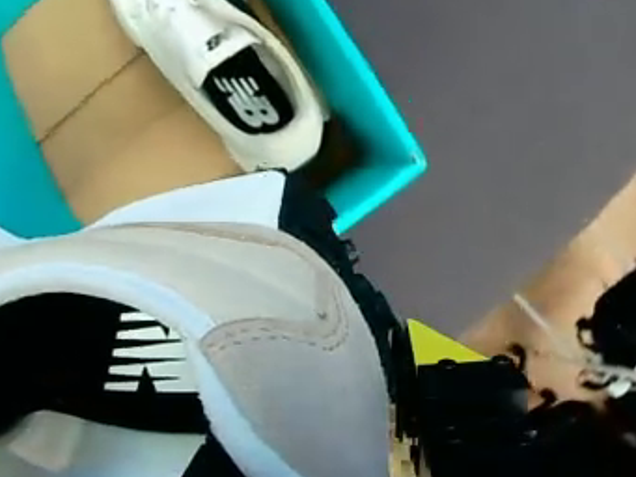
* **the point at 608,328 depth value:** 79.0 centimetres
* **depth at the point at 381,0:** 33.7 centimetres
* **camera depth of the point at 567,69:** 36.8 centimetres
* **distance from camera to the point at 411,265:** 40.4 centimetres
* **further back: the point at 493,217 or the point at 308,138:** the point at 493,217
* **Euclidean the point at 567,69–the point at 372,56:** 24.7 centimetres
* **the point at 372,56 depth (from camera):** 35.0 centimetres
